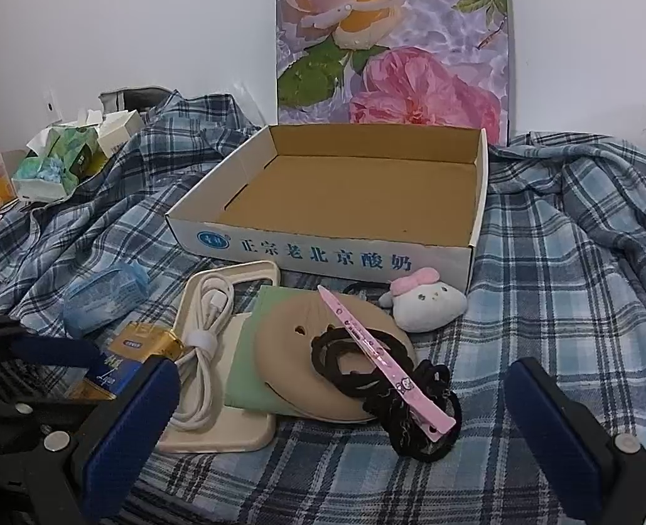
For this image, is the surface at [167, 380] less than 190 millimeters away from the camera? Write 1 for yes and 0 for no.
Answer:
1
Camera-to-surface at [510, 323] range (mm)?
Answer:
205 millimeters
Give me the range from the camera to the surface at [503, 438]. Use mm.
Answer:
150 millimeters
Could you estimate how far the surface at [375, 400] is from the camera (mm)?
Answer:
153 millimeters
